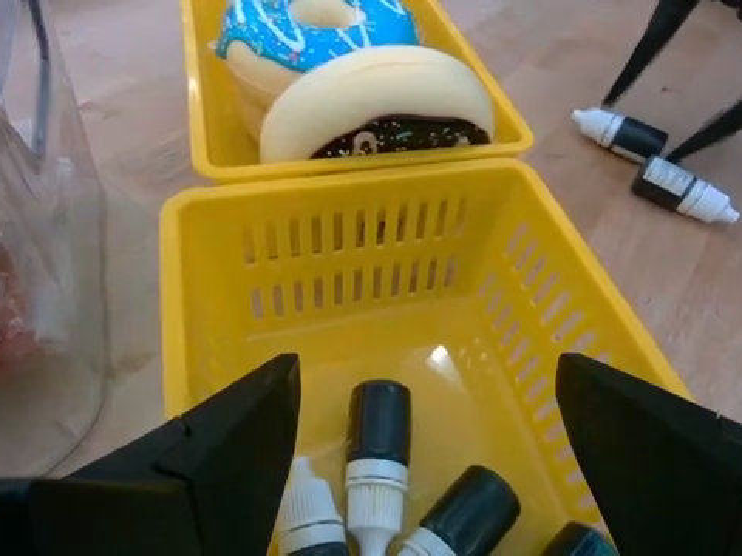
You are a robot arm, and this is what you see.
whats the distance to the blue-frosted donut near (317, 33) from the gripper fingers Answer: ~14.3 cm
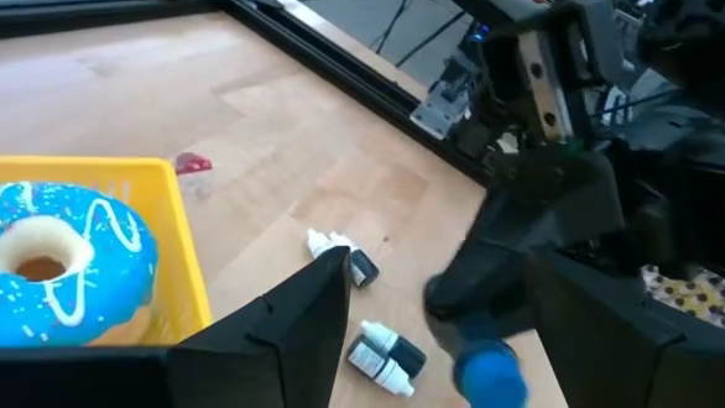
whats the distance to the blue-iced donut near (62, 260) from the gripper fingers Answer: ~15.9 cm
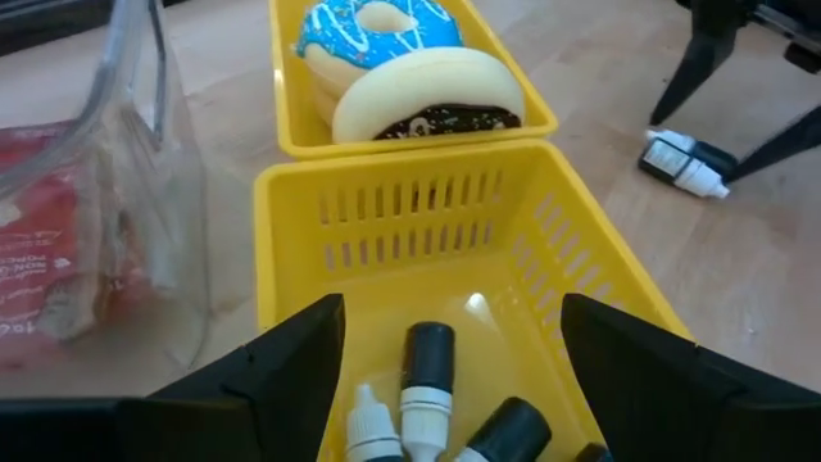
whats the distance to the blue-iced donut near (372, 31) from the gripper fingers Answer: ~14.8 cm
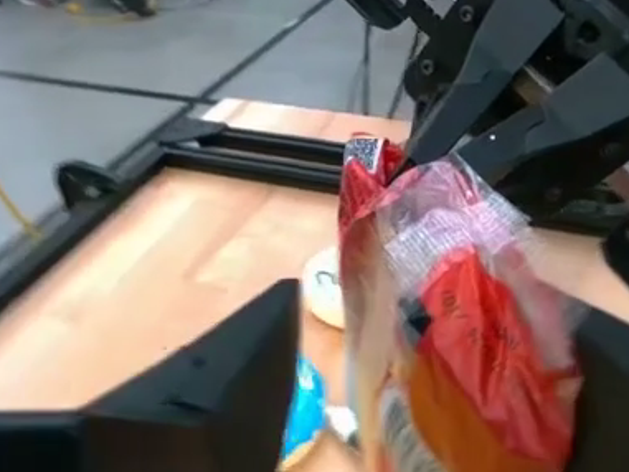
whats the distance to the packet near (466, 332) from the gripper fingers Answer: ~2.6 cm
